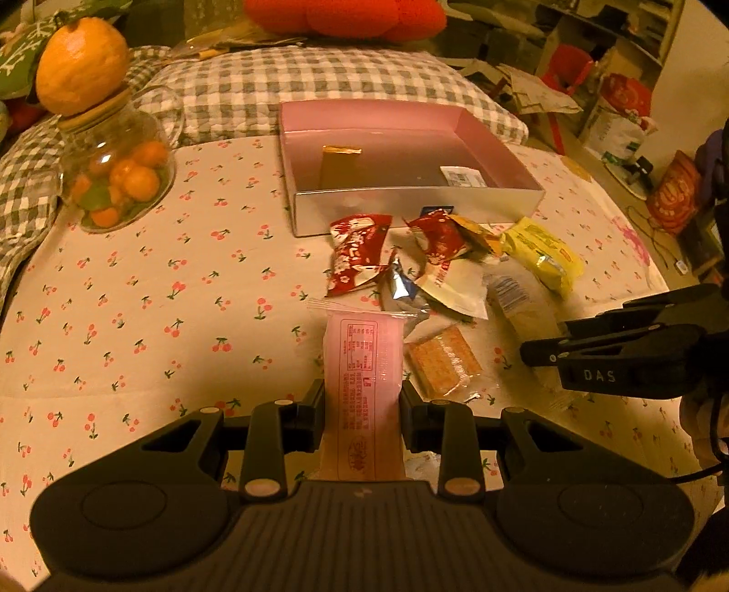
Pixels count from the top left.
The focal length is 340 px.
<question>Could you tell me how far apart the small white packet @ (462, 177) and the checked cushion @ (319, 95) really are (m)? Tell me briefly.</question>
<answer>Approximately 0.209 meters.</answer>
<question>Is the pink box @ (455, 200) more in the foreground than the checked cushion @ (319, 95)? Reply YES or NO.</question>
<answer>YES</answer>
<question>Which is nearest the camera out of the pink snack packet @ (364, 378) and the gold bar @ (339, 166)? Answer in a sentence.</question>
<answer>The pink snack packet is closer.</answer>
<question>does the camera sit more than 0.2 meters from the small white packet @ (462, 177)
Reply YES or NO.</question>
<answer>YES</answer>
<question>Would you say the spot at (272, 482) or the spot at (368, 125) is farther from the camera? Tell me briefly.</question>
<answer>The spot at (368, 125), I'd say.</answer>
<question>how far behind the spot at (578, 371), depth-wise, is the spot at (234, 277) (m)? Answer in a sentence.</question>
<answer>It's 0.111 meters deeper.</answer>
